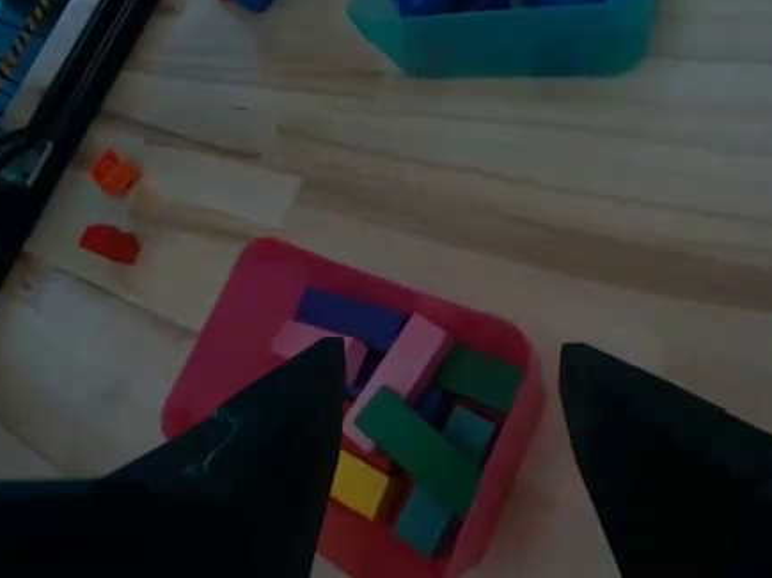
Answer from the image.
gripper to the red tub at (213, 366): go left or go right? Tell me briefly. Going by the photo, left.
Tell me whether the jaws would still fall short of the red tub at (213, 366) once pushed 50cm along their axis. no
